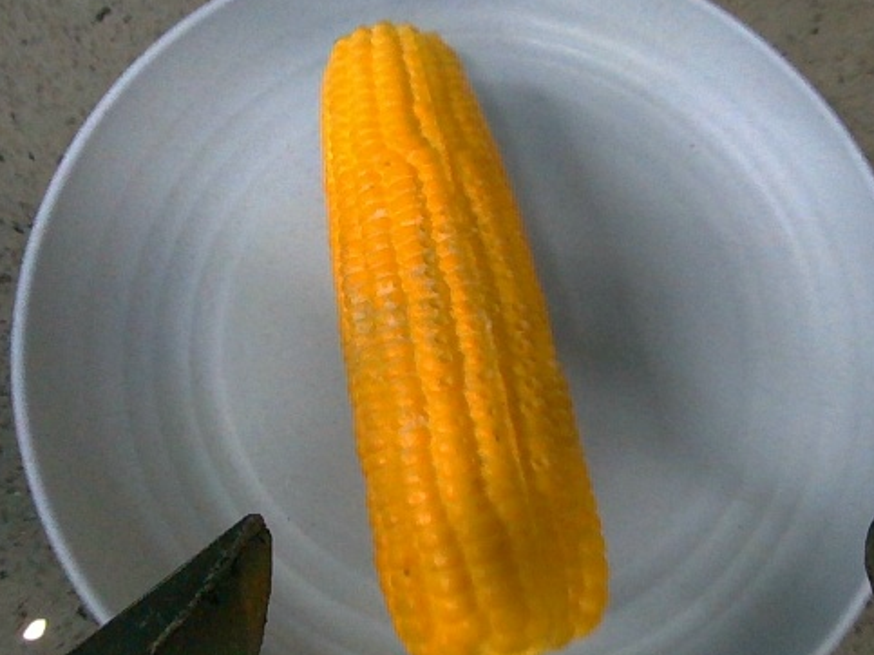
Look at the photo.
how far is the hand from the plate located at (726,272) at the finger tips
A: 13.7 centimeters
B: 24.2 centimeters
A
how far is the hand from the corn located at (480,502) at the finger tips
A: 4.6 centimeters
B: 2.3 centimeters
A
